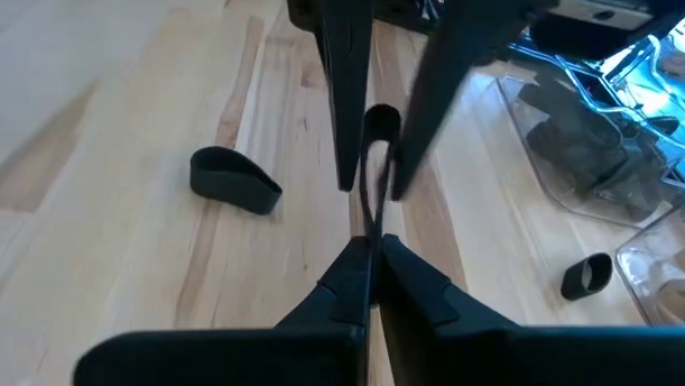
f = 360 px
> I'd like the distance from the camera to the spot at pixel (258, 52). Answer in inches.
Approximately 13.6 inches.
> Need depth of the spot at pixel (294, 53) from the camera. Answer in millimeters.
Close to 365 millimeters.
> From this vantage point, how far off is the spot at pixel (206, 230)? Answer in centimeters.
I'd estimate 22.1 centimeters.
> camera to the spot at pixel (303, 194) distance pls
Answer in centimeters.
26.1 centimeters.
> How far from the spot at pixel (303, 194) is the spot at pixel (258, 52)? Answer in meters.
I'd say 0.169 meters.
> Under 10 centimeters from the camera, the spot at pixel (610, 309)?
no
